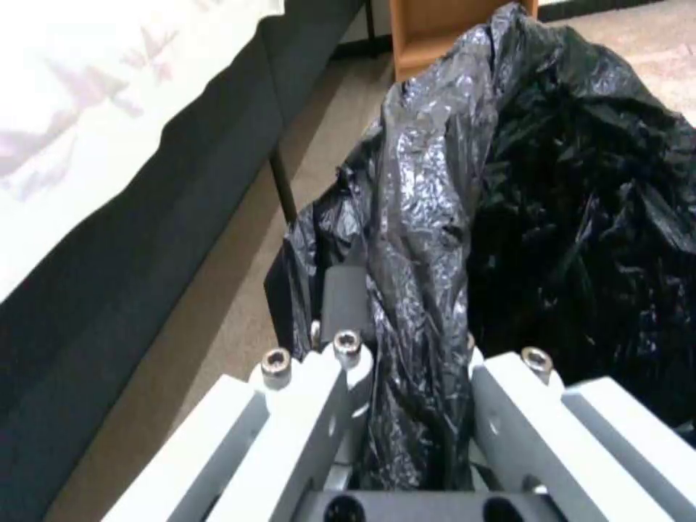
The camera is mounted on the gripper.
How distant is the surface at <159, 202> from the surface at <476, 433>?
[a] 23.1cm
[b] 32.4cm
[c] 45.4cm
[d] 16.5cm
b
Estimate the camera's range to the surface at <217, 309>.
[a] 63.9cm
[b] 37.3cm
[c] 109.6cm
a
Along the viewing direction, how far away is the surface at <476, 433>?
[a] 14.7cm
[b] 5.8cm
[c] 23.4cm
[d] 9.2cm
d
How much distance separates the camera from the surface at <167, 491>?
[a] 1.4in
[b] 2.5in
b
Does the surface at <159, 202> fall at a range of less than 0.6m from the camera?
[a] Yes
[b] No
a
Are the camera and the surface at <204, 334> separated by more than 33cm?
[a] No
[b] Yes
b
